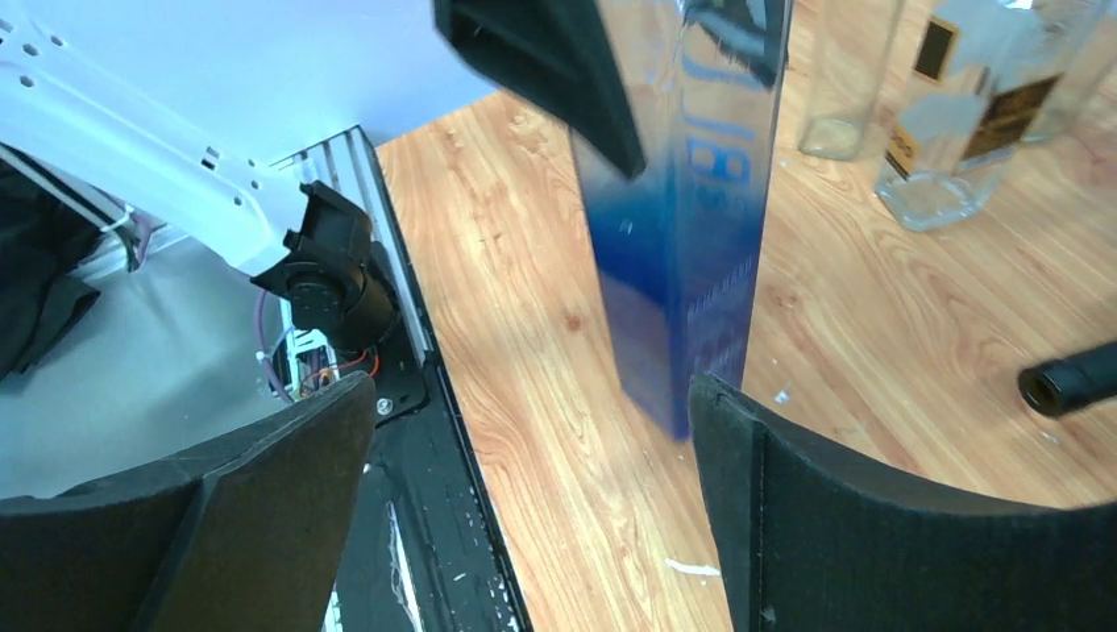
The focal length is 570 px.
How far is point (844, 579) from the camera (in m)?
0.07
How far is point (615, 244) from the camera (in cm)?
24.1
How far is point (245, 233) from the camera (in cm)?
37.2
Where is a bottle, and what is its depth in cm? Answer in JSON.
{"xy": [999, 46], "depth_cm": 32.0}
